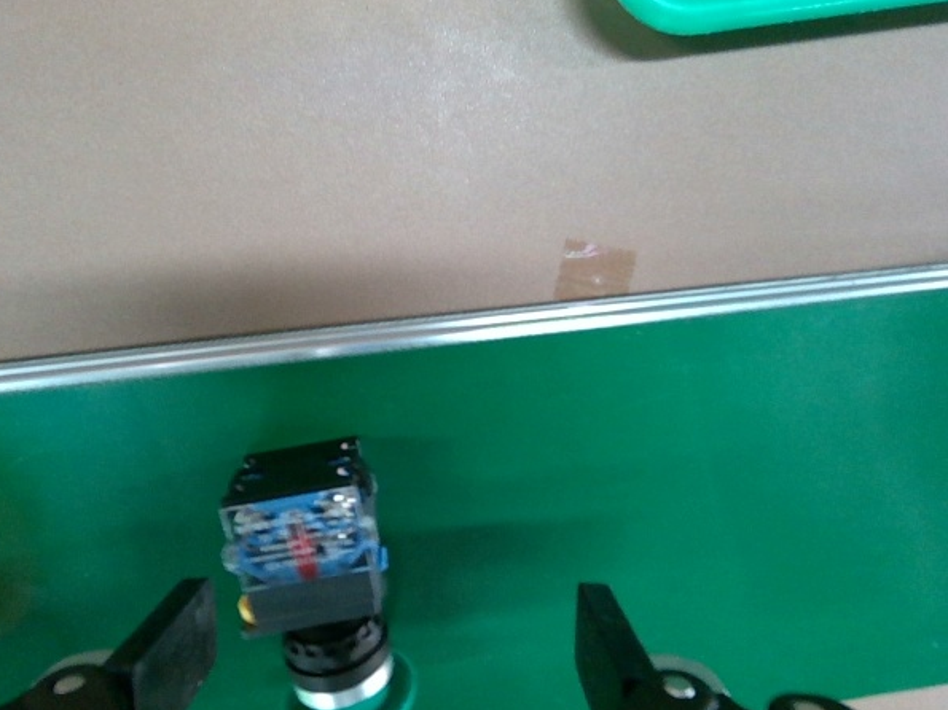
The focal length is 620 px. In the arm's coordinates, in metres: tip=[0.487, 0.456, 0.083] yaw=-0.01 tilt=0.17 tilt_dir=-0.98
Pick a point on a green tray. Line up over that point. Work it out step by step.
Green tray: at (701, 18)
Where the gripper would land: (398, 558)
Offset right in the picture ≈ 0.100 m
Offset up in the picture ≈ 0.159 m
Picture right, in the arm's axes = (cos(yaw), sin(yaw)) = (cos(-0.01), sin(-0.01)) = (1.000, -0.010)
Picture up, in the arm's axes = (-sin(yaw), cos(yaw)) = (0.010, 1.000)
Move = offset right × picture right + offset up × picture up = 0.100 × (1.000, -0.010) + 0.159 × (0.010, 1.000) = (0.102, 0.158) m
New position = tip + move = (0.487, 0.456) + (0.102, 0.158) = (0.589, 0.614) m
Distance to move = √(0.102² + 0.158²) = 0.188 m
Lined up already (within 0.02 m)? 0.188 ≥ 0.02, so no
